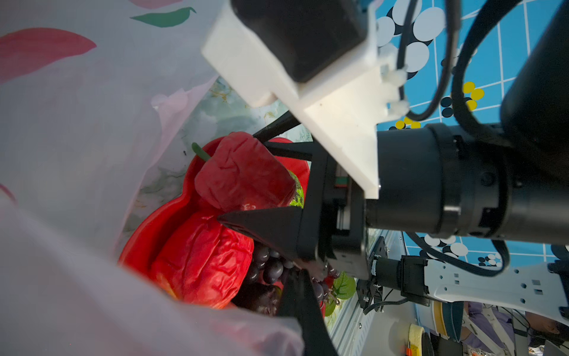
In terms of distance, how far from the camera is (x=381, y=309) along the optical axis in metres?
0.529

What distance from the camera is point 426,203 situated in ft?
0.304

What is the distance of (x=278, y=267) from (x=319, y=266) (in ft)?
0.481

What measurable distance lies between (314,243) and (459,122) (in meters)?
0.078

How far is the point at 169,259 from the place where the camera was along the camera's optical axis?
136 millimetres

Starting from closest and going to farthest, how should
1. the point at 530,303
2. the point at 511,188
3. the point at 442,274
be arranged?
1. the point at 511,188
2. the point at 530,303
3. the point at 442,274

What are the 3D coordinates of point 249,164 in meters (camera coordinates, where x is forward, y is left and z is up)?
(0.140, 0.033, 0.000)

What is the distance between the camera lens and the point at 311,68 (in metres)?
0.060

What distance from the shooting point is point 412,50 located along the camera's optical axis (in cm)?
60.7

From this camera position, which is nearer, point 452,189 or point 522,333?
point 452,189

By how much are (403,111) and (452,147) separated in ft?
0.107

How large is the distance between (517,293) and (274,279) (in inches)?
15.75

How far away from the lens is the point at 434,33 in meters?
0.565

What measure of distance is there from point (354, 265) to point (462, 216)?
0.171 feet

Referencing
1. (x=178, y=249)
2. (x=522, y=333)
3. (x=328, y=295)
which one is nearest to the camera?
(x=178, y=249)

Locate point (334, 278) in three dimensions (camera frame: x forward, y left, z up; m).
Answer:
(0.282, -0.053, -0.150)

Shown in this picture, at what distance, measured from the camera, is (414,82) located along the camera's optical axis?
0.623m

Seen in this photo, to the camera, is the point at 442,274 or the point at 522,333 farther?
the point at 522,333

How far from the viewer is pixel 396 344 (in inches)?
23.79

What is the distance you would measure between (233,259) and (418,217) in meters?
0.127

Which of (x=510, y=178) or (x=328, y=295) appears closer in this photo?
(x=510, y=178)

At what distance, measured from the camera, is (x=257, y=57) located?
0.060 m

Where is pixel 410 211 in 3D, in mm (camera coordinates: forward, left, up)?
(96, -55, -21)
